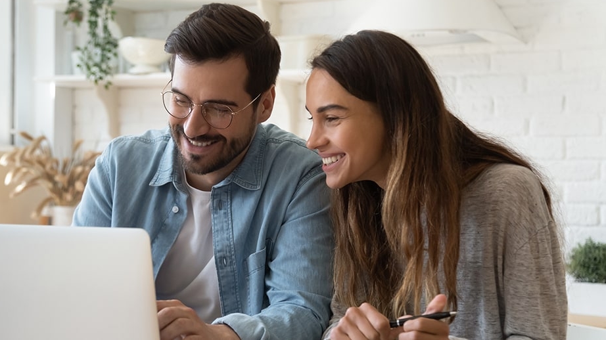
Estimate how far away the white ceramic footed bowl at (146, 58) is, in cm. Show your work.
Edges: (119, 54), (169, 54)
Physical size ~ 18.9 cm
Size in pixels = 169 - 119 = 50 px
Focal length ~ 830 px
Distance from the camera = focal length * physical size / size in pixels = 830 * 18.9 / 50 = 313.7 cm
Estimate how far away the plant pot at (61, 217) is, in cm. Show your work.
Edges: (42, 214), (73, 215)
Physical size ~ 11.3 cm
Size in pixels = sqrt((73 - 42)**2 + (215 - 214)**2) = 31 px
Distance from the camera = focal length * physical size / size in pixels = 830 * 11.3 / 31 = 302.5 cm
